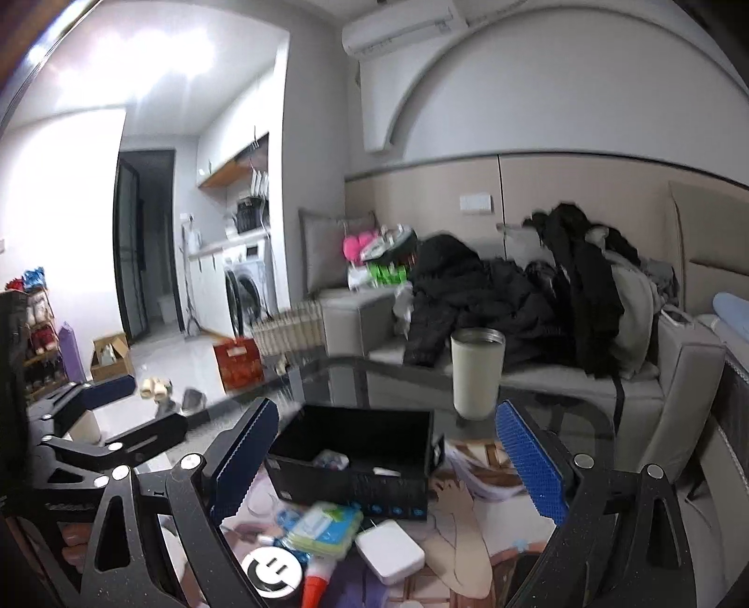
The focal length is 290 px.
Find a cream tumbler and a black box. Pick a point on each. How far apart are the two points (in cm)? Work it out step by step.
Cream tumbler: at (477, 349), depth ≈ 39.2 cm
Black box: at (393, 440), depth ≈ 35.5 cm
Gap in the image plane ≈ 16.5 cm
Depth gap = 39.2 − 35.5 = 3.7 cm
Total distance = √(gap in the image plane² + depth gap²) = √(16.5² + 3.7²) = 16.9 cm
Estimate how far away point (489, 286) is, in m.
1.040
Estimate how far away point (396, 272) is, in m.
1.361
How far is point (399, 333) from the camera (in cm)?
113.9
